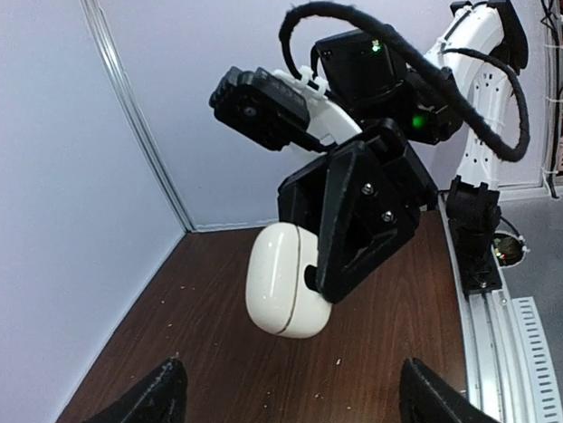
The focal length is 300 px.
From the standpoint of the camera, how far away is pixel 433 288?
0.452 metres

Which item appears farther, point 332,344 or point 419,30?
point 419,30

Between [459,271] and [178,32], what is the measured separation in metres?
0.779

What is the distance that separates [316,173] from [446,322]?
0.355 m

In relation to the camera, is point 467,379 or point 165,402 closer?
point 165,402

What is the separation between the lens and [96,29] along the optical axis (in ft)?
2.053

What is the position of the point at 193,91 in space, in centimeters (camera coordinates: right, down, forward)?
(-21.9, -29.5, 69.5)

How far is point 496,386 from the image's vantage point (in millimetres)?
276

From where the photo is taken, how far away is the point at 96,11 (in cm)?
60.3

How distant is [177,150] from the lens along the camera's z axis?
0.809 m

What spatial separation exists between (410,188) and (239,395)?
1.297 ft

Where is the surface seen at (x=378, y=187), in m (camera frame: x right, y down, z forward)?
(0.054, -0.013, 0.163)

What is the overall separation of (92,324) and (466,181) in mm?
803

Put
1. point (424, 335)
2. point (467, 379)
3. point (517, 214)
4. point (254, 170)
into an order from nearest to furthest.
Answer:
point (467, 379) < point (424, 335) < point (517, 214) < point (254, 170)

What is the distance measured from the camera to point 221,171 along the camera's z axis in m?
0.806

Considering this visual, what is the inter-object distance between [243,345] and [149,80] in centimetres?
67.8

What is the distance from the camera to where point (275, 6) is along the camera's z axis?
533 mm

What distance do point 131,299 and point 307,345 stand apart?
0.494m

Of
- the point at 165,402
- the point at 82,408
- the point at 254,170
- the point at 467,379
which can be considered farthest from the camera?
the point at 254,170

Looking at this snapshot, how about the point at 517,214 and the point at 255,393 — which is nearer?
the point at 255,393

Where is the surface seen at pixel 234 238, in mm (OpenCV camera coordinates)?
(-121, 70, 784)

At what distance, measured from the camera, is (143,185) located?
80.3cm

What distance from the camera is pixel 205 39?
0.610 meters
